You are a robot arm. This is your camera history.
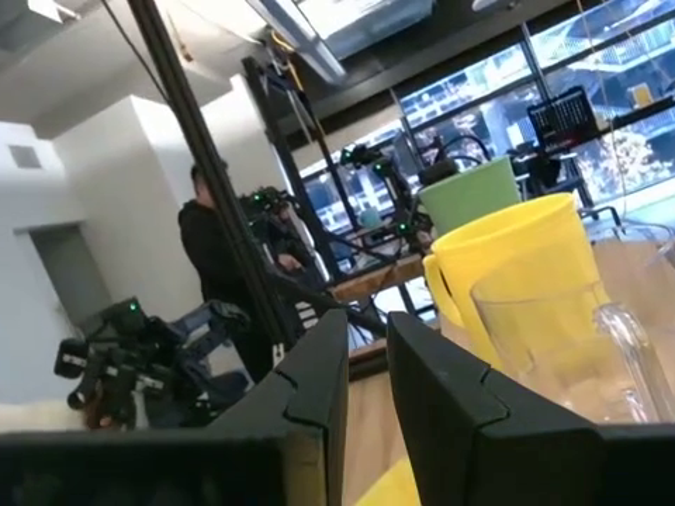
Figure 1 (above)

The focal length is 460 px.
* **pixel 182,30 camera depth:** 3.4 metres
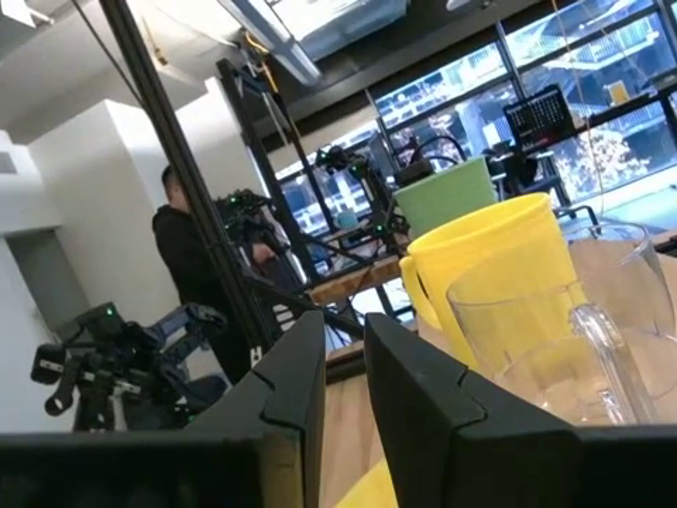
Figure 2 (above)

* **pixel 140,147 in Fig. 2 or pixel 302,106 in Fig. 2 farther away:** pixel 302,106 in Fig. 2
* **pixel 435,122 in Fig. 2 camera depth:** 4.6 metres
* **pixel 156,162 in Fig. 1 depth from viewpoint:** 3.8 metres
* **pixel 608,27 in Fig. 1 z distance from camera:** 4.2 metres
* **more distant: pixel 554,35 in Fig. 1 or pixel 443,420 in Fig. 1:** pixel 554,35 in Fig. 1
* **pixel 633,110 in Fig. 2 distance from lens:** 4.3 metres
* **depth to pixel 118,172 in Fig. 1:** 3.9 metres
